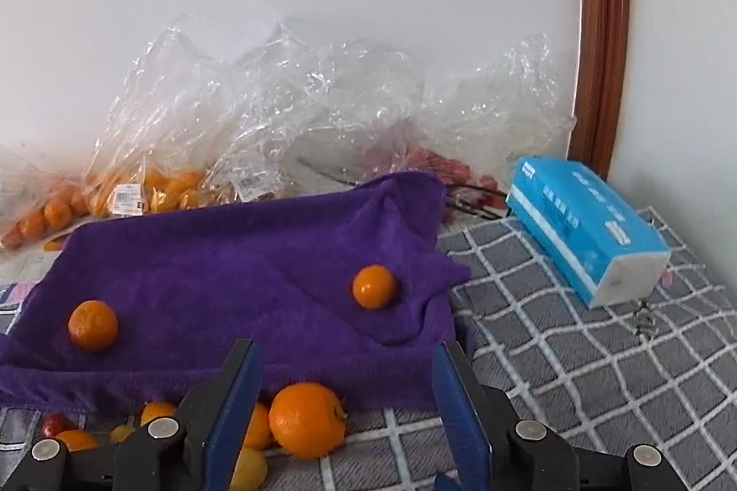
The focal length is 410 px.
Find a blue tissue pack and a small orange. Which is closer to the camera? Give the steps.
Blue tissue pack: at (607, 253), depth: about 26.1 cm
Small orange: at (374, 289), depth: about 29.7 cm
Comparison: 26.1 < 29.7
Closer: blue tissue pack
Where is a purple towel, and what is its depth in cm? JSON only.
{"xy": [266, 271], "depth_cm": 34.9}
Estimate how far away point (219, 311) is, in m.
0.312
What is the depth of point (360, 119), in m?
0.380
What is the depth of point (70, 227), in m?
0.447
